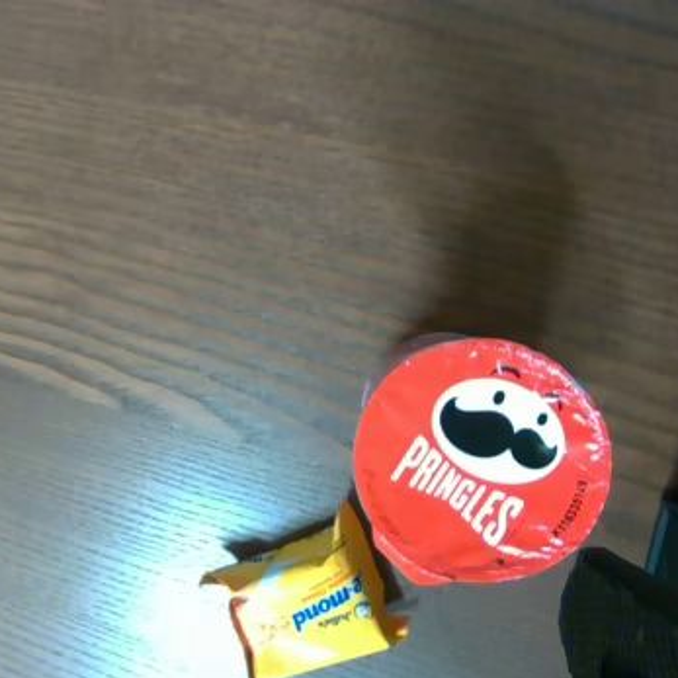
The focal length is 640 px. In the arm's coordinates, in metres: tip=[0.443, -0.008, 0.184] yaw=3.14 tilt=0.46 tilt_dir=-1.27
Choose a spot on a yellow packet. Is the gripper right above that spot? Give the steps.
Yellow packet: pixel (311, 618)
Where the gripper would land: (327, 422)
Error right in the image ≈ -0.005 m
Error up in the image ≈ -0.078 m
Image right, in the arm's axes = (cos(yaw), sin(yaw)) = (cos(3.14), sin(3.14)) = (-1.000, 0.002)
Image up, in the arm's axes = (-sin(yaw), cos(yaw)) = (-0.002, -1.000)
Move = error right × image right + error up × image up = -0.005 × (-1.000, 0.002) + (-0.078) × (-0.002, -1.000) = (0.005, 0.078) m
New position = tip + move = (0.443, -0.008) + (0.005, 0.078) = (0.448, 0.070) m
Length of the move = √(0.005² + 0.078²) = 0.078 m
Lined up (within 0.02 m)? 0.078 ≥ 0.02, so no
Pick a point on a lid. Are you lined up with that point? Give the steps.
Lid: pixel (481, 448)
Where the gripper would land: (327, 422)
Error right in the image ≈ 0.049 m
Error up in the image ≈ 0.006 m, after correcting for the viewing angle (in raw pixels, the point is below the landing spot)
Image right, in the arm's axes = (cos(yaw), sin(yaw)) = (cos(3.14), sin(3.14)) = (-1.000, 0.002)
Image up, in the arm's axes = (-sin(yaw), cos(yaw)) = (-0.002, -1.000)
Move = error right × image right + error up × image up = 0.049 × (-1.000, 0.002) + 0.006 × (-0.002, -1.000) = (-0.049, -0.006) m
New position = tip + move = (0.443, -0.008) + (-0.049, -0.006) = (0.394, -0.014) m
Length of the move = √((-0.049)² + (-0.006)²) = 0.049 m
Lined up (within 0.02 m)? 0.049 ≥ 0.02, so no
